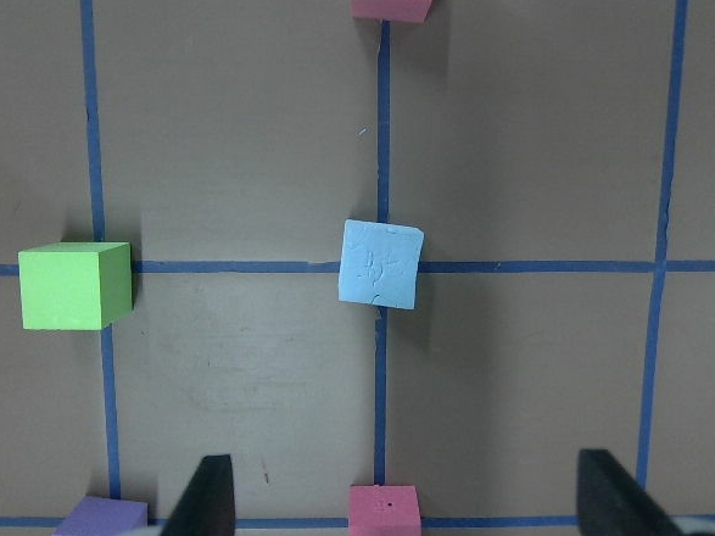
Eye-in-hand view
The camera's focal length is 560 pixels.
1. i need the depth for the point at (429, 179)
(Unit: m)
about 0.472 meters
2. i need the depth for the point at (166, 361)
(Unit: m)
about 0.494 meters
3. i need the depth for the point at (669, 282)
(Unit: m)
about 0.488 meters
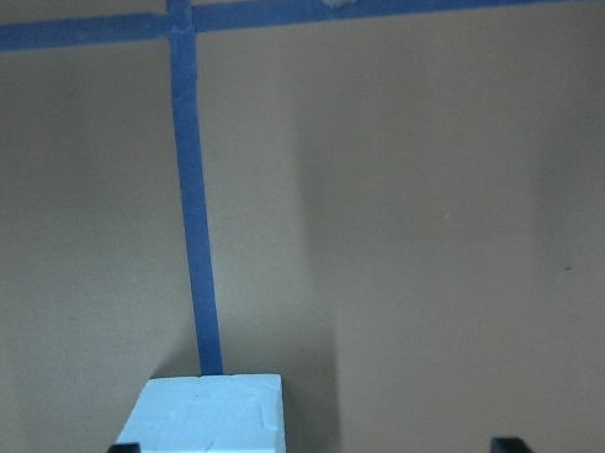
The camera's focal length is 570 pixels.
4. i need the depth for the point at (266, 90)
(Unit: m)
about 0.225 meters
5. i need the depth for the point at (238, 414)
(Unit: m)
about 0.222 meters
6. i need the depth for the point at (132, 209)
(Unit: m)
about 0.235 meters
